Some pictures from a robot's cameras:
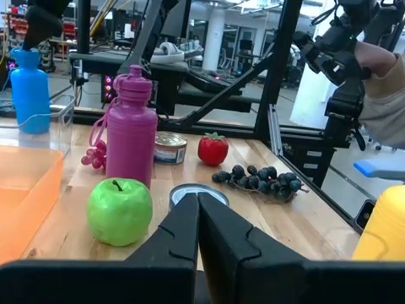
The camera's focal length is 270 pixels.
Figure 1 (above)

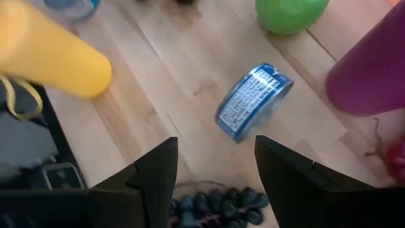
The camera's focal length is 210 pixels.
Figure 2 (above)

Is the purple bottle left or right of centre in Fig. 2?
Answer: Right.
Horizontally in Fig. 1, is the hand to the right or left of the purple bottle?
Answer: Right.
